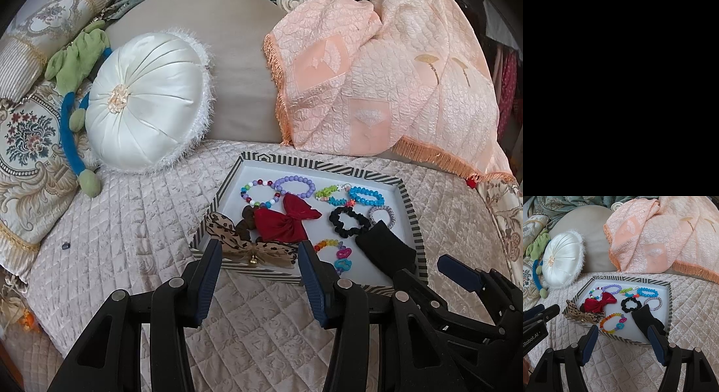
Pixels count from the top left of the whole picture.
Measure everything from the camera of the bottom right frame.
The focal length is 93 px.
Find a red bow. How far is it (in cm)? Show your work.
Pixel: (599, 304)
Edges: (584, 308), (615, 297)
Size in the image = sqrt((615 - 584)**2 + (308 - 297)**2) = 33 px
True size ~ 11.1 cm
Distance = focal length * true size / size in the image = 93 * 11.1 / 33 = 31.3 cm
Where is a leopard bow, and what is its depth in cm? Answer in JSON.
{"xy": [584, 315], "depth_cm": 27.8}
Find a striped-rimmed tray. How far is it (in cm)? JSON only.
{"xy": [670, 301], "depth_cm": 24.8}
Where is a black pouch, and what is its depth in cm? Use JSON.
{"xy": [643, 318], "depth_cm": 22.5}
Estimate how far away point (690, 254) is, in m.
0.28
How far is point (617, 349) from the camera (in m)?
0.21
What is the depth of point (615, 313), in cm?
28.5
